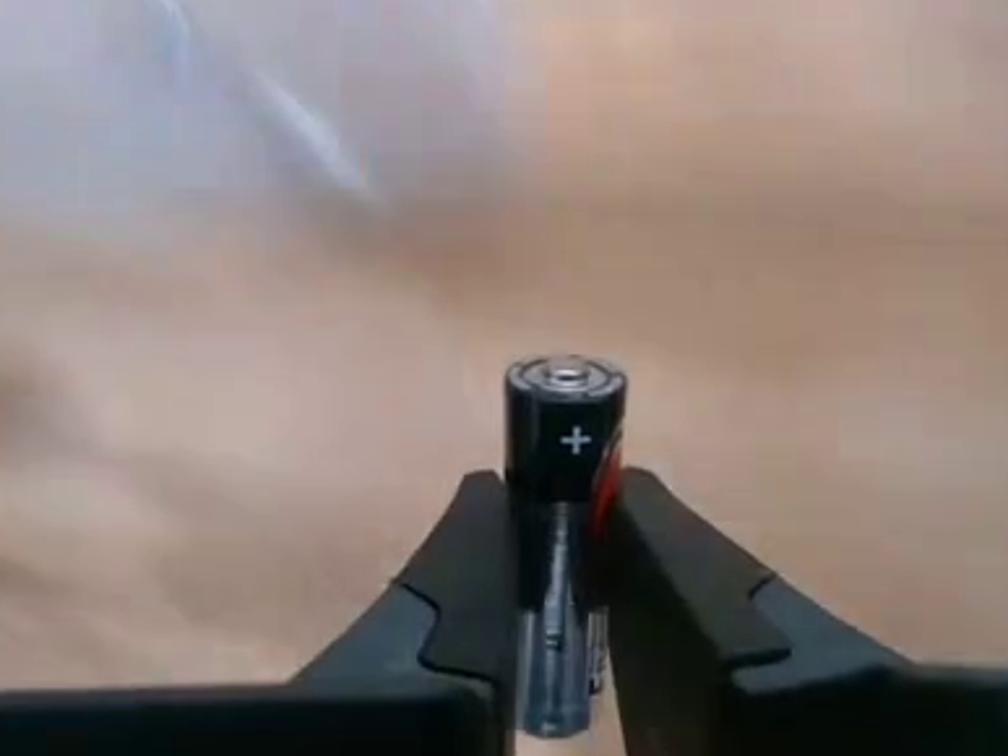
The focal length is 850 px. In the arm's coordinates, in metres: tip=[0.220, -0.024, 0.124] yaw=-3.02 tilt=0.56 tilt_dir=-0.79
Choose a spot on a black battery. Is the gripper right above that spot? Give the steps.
Black battery: at (563, 418)
Going straight down, the gripper lands at: (695, 470)
Gap right in the picture ~ 0.007 m, after correcting for the viewing angle (in raw pixels, the point is left of the landing spot)
Gap up in the picture ~ 0.012 m
Picture right, in the arm's axes = (cos(yaw), sin(yaw)) = (cos(-3.02), sin(-3.02)) = (-0.993, -0.121)
Picture up, in the arm's axes = (-sin(yaw), cos(yaw)) = (0.121, -0.993)
Move = gap right * picture right + gap up * picture up = 0.007 * (-0.993, -0.121) + 0.012 * (0.121, -0.993) = (-0.005, -0.013) m
New position = tip + move = (0.220, -0.024) + (-0.005, -0.013) = (0.215, -0.037) m
Length of the move = sqrt((-0.005)**2 + (-0.013)**2) = 0.014 m
Lined up (within 0.02 m)? 0.014 < 0.02, so yes
